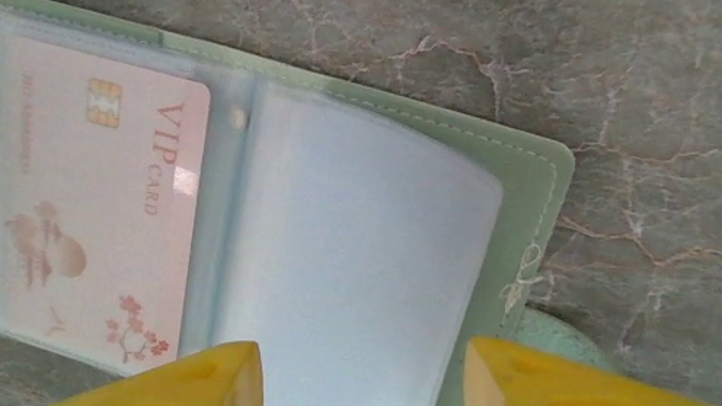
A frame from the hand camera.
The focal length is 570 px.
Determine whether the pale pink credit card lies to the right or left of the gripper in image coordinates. left
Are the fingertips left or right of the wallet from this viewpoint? right
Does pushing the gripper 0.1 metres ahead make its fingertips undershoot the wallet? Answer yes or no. no
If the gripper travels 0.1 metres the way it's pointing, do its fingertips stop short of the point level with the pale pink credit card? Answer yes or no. no
